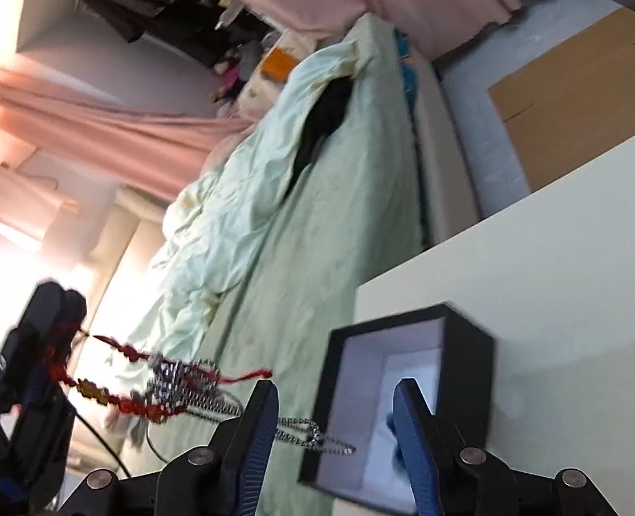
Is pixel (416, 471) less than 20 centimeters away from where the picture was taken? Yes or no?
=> Yes.
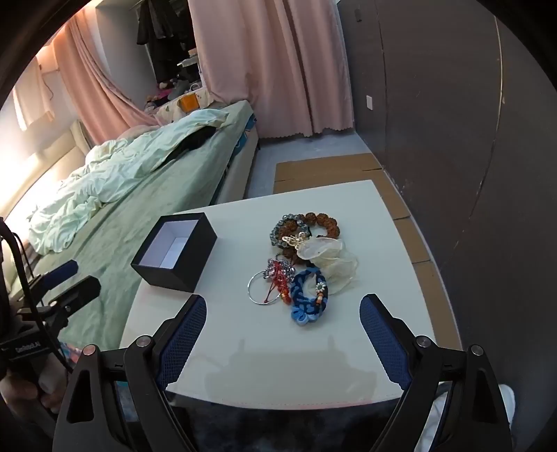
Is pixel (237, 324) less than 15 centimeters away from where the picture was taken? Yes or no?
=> No.
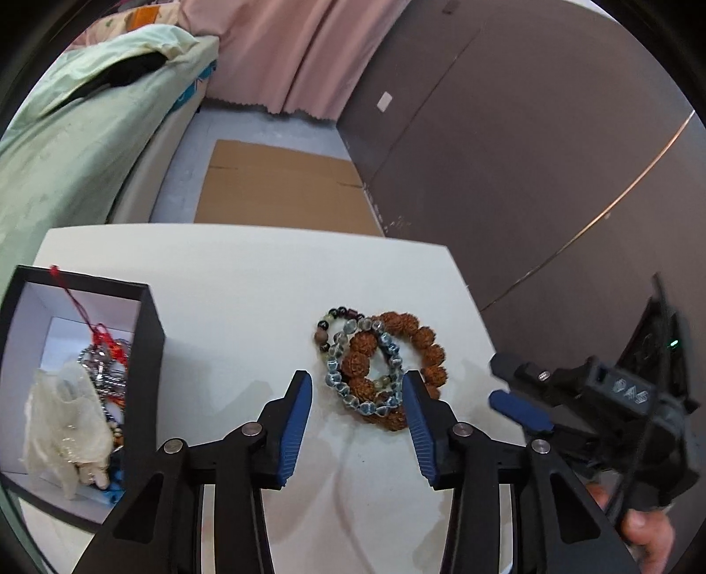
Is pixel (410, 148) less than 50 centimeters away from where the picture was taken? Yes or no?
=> No.
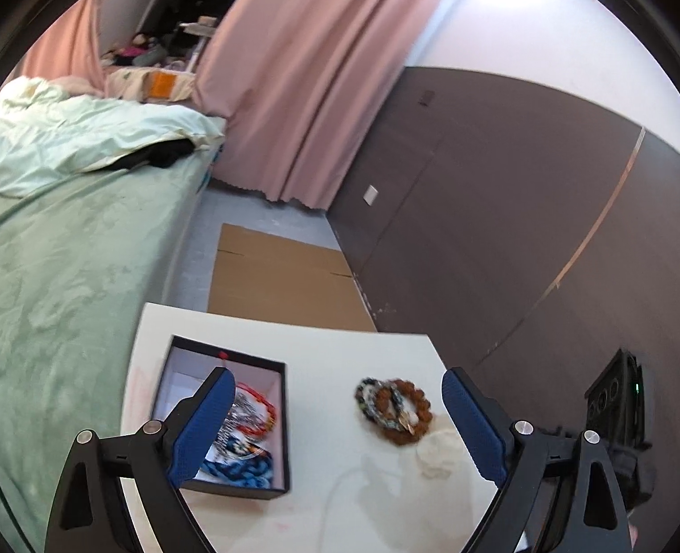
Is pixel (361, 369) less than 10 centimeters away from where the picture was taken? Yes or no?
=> No.
